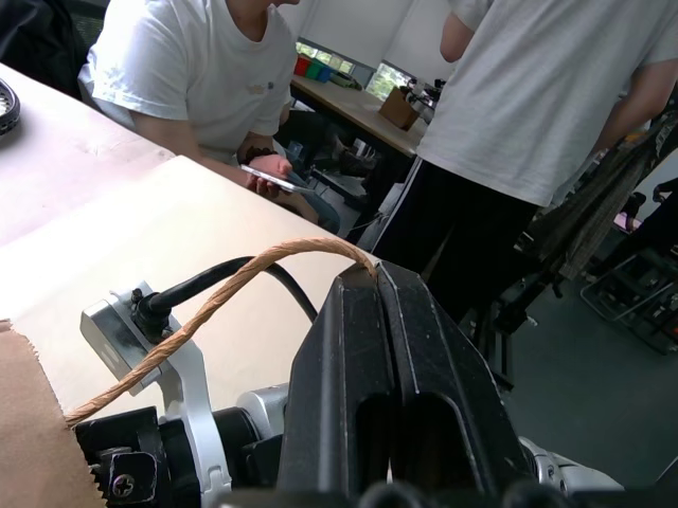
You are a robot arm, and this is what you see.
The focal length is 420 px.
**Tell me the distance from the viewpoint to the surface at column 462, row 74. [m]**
About 0.934m.

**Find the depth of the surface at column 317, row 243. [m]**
0.103m.

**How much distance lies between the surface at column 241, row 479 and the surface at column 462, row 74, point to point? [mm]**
About 969mm.

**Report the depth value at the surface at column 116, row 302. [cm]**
Depth: 15.9cm.

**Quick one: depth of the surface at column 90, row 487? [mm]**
Looks like 101mm.

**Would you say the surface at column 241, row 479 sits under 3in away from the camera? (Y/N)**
N

